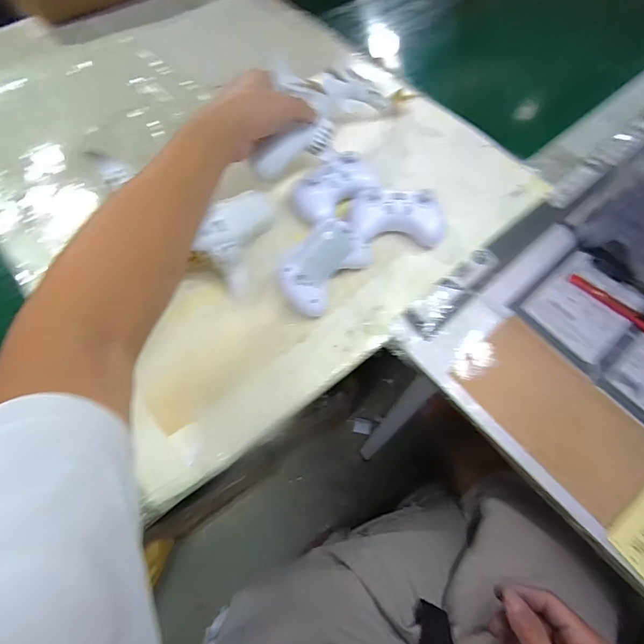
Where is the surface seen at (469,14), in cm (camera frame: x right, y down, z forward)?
(40.8, -85.7, 112.4)

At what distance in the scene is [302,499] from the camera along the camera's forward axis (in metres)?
1.08

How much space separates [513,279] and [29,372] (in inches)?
18.62

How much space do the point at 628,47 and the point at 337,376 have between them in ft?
3.47

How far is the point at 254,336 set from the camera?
439 mm

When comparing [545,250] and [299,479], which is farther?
[299,479]

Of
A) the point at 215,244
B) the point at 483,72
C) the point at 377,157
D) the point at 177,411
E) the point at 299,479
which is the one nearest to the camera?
the point at 177,411

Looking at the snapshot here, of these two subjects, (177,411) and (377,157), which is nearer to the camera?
(177,411)

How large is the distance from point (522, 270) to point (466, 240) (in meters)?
0.07

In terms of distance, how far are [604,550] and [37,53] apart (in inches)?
38.76

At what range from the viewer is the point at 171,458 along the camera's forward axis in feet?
1.24

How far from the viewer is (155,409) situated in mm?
393

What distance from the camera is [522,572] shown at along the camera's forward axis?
1.529 feet

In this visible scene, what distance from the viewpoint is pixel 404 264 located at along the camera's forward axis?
492 mm

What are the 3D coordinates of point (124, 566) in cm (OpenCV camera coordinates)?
(-8.7, 10.7, 18.3)

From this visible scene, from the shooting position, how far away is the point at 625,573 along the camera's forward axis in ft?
1.24

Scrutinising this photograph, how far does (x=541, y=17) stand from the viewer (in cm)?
102.0

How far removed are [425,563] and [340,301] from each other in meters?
0.33

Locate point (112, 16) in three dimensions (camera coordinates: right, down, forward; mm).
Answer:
(-354, -517, 662)

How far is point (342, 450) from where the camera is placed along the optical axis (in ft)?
3.72

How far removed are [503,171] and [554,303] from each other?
0.645 ft

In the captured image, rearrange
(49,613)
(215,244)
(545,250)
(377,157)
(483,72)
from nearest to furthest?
1. (49,613)
2. (215,244)
3. (545,250)
4. (377,157)
5. (483,72)

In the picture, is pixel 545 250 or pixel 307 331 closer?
pixel 307 331
